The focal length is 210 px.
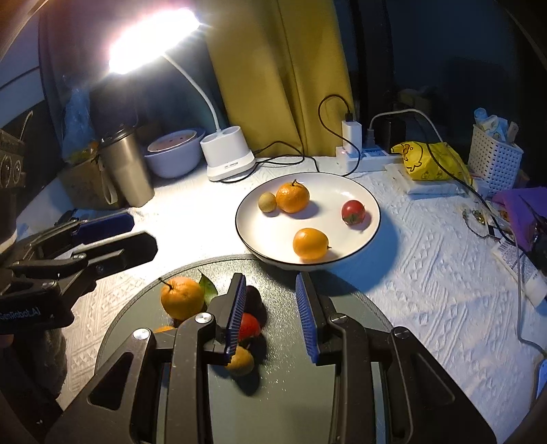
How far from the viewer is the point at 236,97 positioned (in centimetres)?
37.1

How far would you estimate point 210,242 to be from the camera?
27.4 centimetres

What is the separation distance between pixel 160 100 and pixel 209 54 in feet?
0.674

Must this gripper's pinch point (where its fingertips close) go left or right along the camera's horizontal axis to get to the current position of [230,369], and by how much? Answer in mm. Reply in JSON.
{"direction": "left", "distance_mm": 33}

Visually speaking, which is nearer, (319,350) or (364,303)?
(319,350)

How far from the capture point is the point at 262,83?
12.96 inches

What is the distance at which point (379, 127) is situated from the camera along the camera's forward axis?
33.7 centimetres

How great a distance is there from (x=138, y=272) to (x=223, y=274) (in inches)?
5.13

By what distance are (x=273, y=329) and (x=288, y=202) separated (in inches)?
6.12

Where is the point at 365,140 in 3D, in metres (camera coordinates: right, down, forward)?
(0.189, -0.166, 0.370)

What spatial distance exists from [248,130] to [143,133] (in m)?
0.269

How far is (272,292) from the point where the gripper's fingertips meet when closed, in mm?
79

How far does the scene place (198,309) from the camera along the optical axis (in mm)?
180

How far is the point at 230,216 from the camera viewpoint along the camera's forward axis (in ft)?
1.022

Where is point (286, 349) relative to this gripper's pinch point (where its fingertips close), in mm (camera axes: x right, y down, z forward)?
(12, 70, 25)

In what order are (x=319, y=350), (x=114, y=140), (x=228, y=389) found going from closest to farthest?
(x=319, y=350) < (x=228, y=389) < (x=114, y=140)

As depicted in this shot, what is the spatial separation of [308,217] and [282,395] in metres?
0.209

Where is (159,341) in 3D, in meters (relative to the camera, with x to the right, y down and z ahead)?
(-0.043, 0.045, 0.064)

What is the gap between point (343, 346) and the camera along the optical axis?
6.3 cm

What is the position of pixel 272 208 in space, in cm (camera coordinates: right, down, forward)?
(0.2, -2.1, 28.6)

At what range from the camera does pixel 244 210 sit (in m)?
0.277

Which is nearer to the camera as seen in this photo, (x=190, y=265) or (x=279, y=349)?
(x=279, y=349)

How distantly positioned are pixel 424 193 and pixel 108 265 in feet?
1.269

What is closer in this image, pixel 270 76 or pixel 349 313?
pixel 349 313

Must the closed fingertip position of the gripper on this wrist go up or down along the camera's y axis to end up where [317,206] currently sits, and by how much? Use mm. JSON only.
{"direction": "up", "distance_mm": 60}

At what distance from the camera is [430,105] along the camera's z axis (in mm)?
332

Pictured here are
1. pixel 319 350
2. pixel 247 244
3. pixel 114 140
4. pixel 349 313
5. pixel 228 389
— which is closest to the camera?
pixel 319 350
